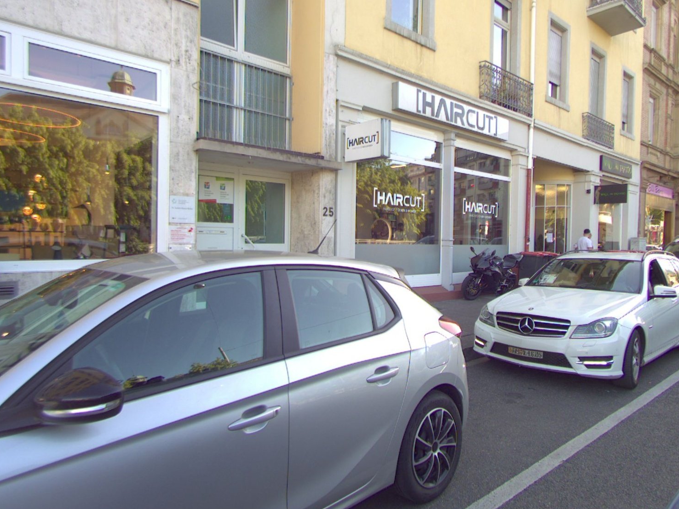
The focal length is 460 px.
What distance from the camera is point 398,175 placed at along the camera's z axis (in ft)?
52.7

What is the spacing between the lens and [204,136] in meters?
7.20

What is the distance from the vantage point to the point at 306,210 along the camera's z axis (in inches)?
315

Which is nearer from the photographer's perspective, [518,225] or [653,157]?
[518,225]

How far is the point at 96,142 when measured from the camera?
937 centimetres

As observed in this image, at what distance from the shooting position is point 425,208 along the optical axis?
32.0 feet

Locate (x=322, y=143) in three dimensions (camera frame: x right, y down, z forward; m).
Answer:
(-0.29, -1.81, 7.68)

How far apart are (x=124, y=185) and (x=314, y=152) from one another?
10.9 feet

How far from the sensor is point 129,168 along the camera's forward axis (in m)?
7.64

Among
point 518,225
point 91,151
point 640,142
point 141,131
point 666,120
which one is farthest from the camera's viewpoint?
point 666,120

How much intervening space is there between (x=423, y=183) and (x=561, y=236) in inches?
363

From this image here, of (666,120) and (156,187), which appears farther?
(666,120)

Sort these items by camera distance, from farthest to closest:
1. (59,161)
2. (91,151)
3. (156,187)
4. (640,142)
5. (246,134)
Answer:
(640,142), (59,161), (91,151), (246,134), (156,187)

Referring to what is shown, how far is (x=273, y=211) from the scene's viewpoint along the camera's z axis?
8843 millimetres

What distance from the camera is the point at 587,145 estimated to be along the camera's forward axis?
14489 millimetres

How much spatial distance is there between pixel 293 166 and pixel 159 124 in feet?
8.29

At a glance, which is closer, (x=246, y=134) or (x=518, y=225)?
(x=246, y=134)

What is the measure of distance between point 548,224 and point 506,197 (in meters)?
6.32

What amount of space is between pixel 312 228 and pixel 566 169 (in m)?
11.1

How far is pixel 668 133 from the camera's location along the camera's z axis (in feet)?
65.4

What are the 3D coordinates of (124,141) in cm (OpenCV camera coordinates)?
(-368, -187, 782)

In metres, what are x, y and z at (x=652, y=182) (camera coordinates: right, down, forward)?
(12.91, -2.86, 18.60)

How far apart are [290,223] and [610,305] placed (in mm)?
5224
